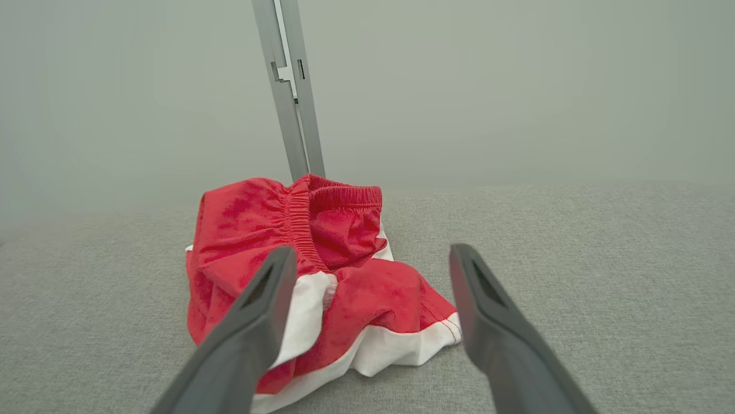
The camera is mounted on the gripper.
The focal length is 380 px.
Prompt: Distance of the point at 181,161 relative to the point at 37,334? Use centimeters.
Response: 58.3

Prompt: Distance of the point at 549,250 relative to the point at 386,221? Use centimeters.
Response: 15.2

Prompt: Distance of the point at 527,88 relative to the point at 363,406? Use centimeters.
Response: 65.8

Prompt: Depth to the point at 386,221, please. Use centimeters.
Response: 39.2

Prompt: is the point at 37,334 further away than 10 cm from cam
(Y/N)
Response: Y

